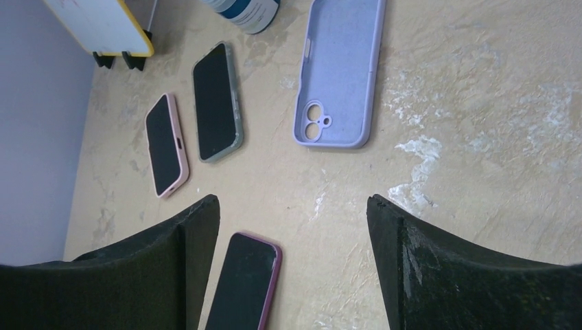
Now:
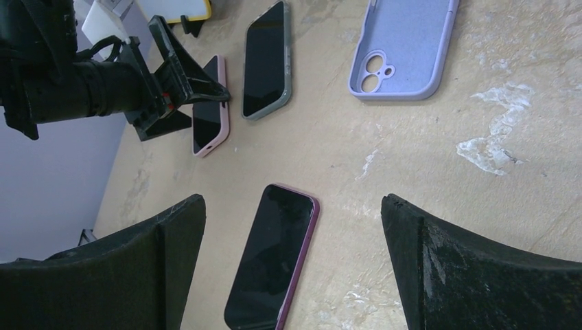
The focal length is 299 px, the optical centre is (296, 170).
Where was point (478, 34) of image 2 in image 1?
[396, 91]
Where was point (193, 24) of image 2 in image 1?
[136, 59]
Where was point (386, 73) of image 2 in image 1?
[324, 122]
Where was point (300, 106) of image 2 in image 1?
[253, 150]
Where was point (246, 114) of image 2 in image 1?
[203, 157]
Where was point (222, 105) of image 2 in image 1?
[178, 146]
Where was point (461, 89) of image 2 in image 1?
[387, 140]
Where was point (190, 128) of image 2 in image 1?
[149, 168]
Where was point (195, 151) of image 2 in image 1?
[158, 192]
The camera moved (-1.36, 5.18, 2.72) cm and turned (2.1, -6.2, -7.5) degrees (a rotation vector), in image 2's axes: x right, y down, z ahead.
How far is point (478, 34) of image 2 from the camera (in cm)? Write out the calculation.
Same point in image 1: (396, 91)
Lens distortion: small
Without the rotation = (396, 91) rotated by (-2.1, 6.2, 7.5) degrees = (442, 116)
Shift in y = 116 - 34 = 82 px
Pixels from centre = 116 - 170 = -54 px
Depth = (focal length * move down - pixels from centre * move ahead) / shift = (299 * 5.18 - (-54) * 2.72) / 82 = (1548.82 - (-146.88)) / 82 = 1695.7 / 82 = 20.7 cm
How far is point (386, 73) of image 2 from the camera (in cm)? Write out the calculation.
Same point in image 1: (324, 122)
Lens distortion: small
Without the rotation = (324, 122) rotated by (-2.1, 6.2, 7.5) degrees = (362, 139)
Shift in y = 139 - 73 = 66 px
Pixels from centre = 139 - 170 = -31 px
Depth = (focal length * move down - pixels from centre * move ahead) / shift = (299 * 5.18 - (-31) * 2.72) / 66 = (1548.82 - (-84.32)) / 66 = 1633.14 / 66 = 24.7 cm
